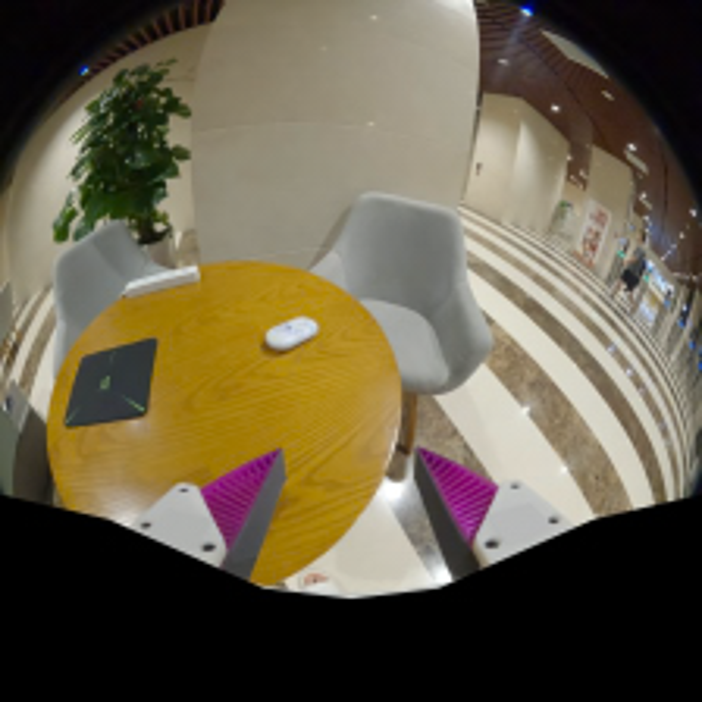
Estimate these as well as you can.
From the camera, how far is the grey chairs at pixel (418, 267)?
115.0 cm

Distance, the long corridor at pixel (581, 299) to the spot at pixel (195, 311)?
477.1 cm

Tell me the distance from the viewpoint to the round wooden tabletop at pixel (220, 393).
40.1 cm

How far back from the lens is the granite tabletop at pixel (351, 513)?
Not in this picture

